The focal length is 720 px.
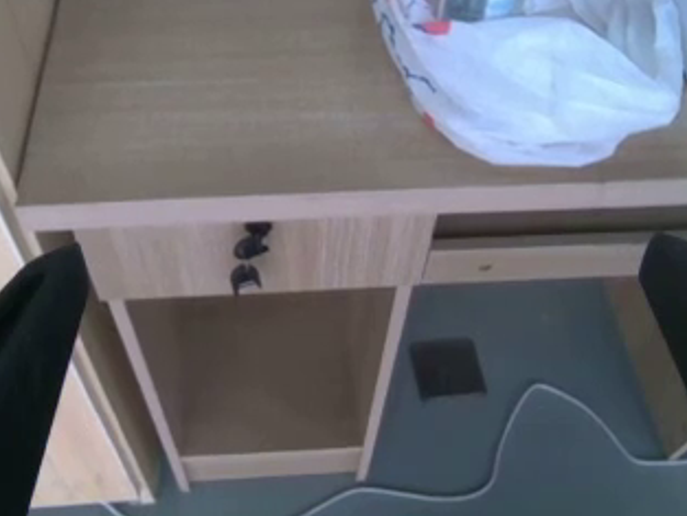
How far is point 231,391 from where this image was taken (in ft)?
3.28

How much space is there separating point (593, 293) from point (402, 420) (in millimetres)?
420

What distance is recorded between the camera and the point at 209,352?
1034 mm

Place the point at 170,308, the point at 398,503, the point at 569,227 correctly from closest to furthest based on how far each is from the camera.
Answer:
the point at 569,227 < the point at 170,308 < the point at 398,503

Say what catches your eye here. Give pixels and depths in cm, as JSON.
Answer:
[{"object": "bag", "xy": [556, 73], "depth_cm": 49.9}]

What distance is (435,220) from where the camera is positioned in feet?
1.88

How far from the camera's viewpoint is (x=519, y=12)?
0.53 metres

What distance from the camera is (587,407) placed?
1.16 metres

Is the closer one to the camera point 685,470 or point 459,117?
point 459,117

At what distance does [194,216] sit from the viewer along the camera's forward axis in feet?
1.68

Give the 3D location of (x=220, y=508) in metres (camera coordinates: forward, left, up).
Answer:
(1.025, 0.179, -0.365)

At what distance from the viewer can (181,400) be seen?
0.98 meters

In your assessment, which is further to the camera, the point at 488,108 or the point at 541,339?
the point at 541,339

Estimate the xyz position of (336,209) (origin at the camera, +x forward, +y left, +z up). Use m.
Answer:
(0.524, 0.006, 0.033)

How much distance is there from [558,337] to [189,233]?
84.2 cm

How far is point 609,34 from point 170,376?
2.005 ft

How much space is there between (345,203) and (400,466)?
66.7cm

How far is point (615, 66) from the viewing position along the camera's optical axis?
0.50 m
